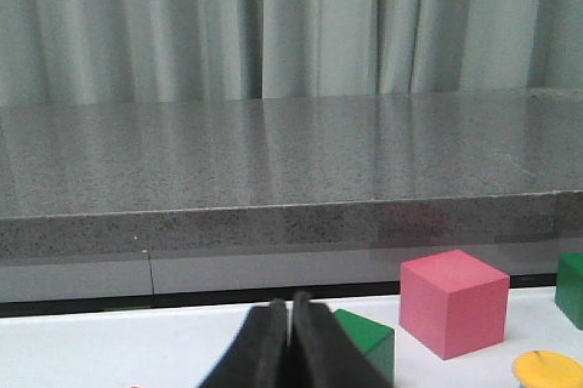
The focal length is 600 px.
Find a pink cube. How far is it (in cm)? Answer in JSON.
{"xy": [452, 292], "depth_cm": 44.2}
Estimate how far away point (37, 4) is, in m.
1.095
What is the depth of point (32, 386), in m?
0.452
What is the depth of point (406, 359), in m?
0.465
